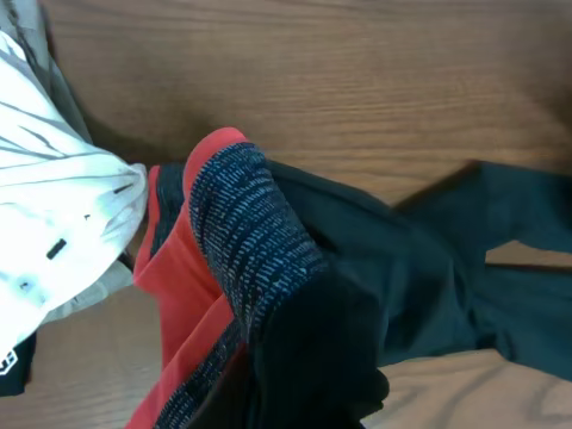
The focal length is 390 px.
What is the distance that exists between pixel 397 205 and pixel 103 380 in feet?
0.978

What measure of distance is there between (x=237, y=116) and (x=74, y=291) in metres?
0.214

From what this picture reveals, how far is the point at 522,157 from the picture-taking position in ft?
1.388

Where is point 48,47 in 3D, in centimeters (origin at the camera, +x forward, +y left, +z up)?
(35.2, 22.5, 15.8)

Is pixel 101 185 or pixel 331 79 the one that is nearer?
pixel 101 185

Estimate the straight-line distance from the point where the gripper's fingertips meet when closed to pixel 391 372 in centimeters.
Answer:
28.2

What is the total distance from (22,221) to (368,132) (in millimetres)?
309

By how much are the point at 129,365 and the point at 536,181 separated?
42.1 cm

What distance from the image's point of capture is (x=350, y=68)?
0.411 m

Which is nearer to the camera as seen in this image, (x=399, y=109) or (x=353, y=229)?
(x=353, y=229)

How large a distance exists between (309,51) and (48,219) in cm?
30.1

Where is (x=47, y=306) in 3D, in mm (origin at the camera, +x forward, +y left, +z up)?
(227, 146, -56)

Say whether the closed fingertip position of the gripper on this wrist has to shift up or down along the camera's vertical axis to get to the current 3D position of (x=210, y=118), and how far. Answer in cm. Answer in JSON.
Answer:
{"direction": "up", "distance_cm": 12.5}

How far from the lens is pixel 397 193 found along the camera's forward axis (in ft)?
1.258

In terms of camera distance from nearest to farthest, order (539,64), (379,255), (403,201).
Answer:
(379,255)
(403,201)
(539,64)

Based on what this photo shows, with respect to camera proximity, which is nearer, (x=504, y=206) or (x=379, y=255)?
(x=379, y=255)

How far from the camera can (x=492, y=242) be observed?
383mm

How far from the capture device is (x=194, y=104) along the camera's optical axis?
1.202 ft

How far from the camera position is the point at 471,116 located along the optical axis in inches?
16.71

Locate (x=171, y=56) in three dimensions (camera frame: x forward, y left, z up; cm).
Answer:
(37.4, 11.3, 15.5)

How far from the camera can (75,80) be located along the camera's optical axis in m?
0.349

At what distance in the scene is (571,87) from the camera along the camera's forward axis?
461mm

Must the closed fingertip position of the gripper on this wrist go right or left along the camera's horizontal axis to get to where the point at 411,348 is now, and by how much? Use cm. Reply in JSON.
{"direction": "right", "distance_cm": 11.4}

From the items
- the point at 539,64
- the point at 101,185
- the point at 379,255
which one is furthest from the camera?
the point at 539,64

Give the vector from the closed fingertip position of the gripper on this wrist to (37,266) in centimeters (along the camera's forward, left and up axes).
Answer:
(12.6, 14.2, 0.3)

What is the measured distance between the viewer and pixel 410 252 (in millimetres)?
357

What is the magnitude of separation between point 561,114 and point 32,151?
1.714ft
